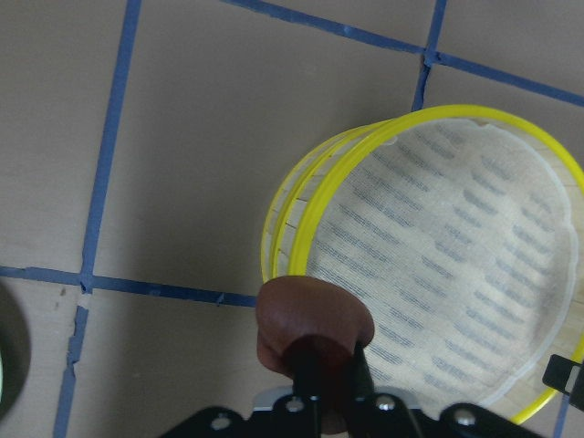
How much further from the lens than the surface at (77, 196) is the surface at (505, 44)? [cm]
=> 6.4
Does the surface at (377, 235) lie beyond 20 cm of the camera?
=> Yes.
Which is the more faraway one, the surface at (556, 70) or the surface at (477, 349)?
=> surface at (556, 70)
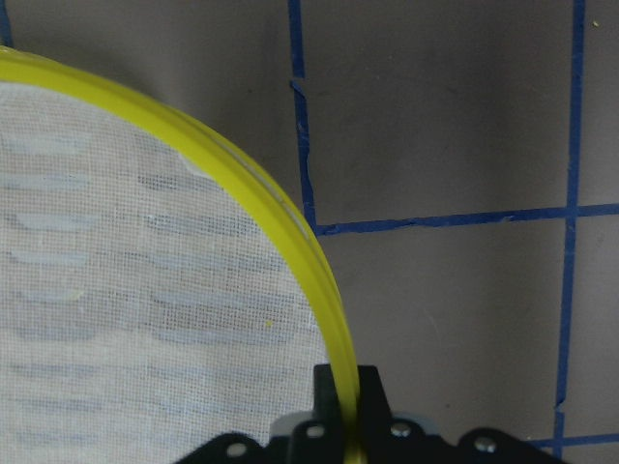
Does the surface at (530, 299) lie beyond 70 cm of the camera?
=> No.
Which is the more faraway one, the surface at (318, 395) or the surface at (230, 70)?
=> surface at (230, 70)
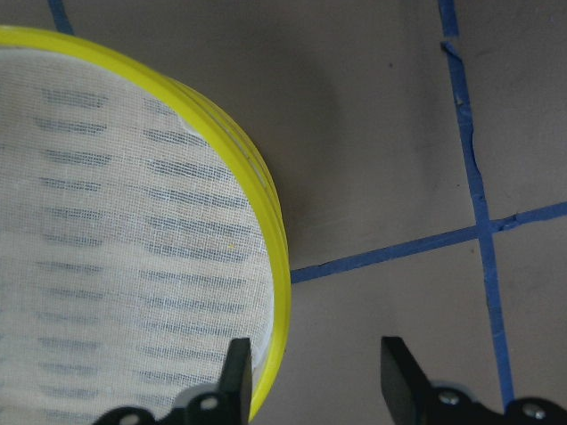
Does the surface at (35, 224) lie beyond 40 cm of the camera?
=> No.
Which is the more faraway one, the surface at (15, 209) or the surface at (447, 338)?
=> surface at (447, 338)
